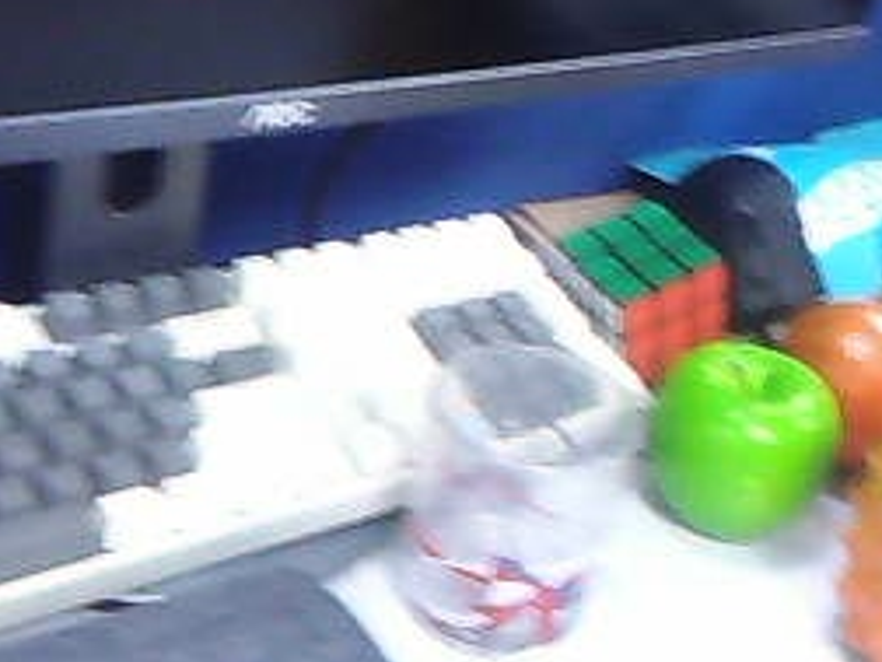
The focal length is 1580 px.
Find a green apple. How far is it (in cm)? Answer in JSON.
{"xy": [743, 415], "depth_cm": 64.7}
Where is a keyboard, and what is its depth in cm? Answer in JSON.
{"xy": [159, 429], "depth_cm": 58.5}
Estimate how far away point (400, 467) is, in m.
0.610
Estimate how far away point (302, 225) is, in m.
0.732
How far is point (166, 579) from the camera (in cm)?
55.5
